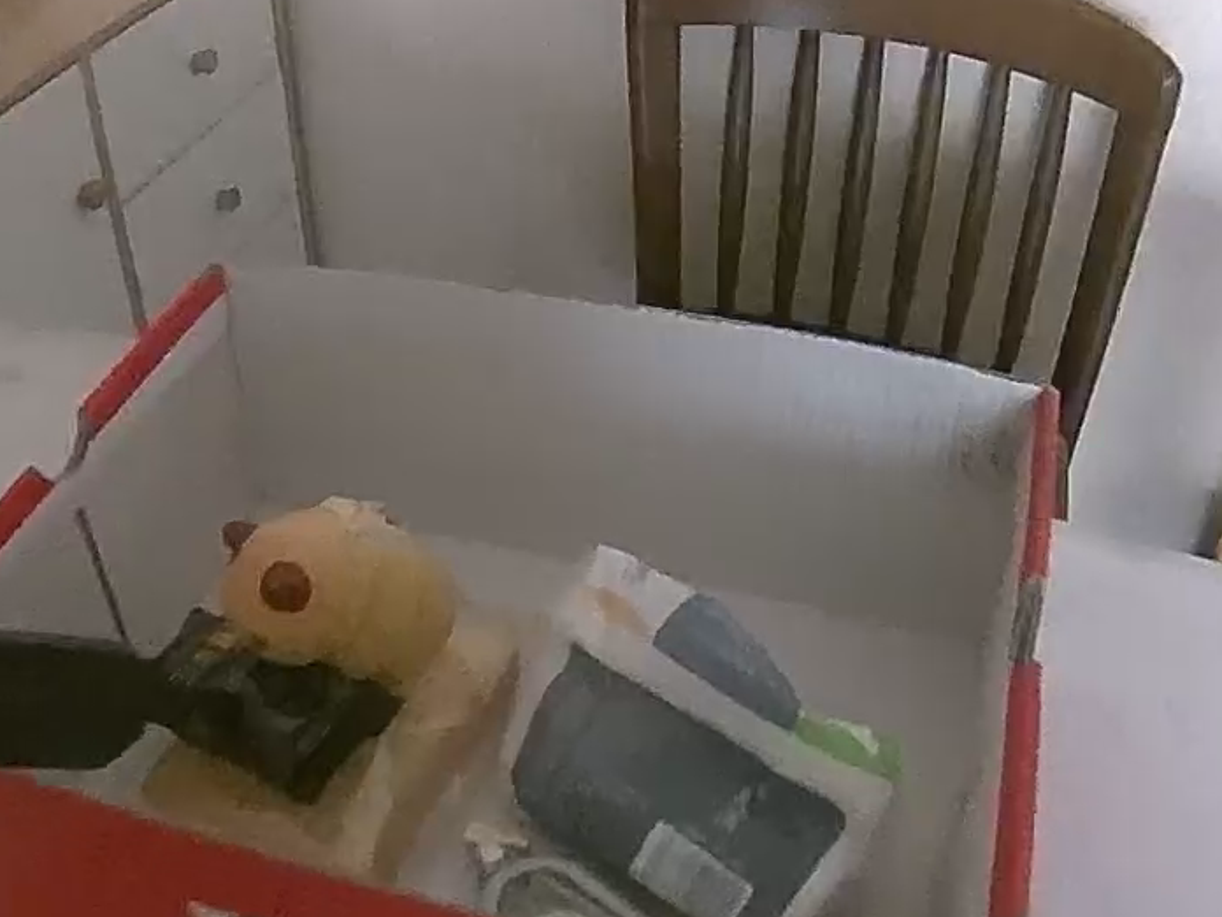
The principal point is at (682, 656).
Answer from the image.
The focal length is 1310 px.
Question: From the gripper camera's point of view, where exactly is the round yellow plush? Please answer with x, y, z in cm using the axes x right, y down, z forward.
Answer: -7.8, -1.5, 33.2

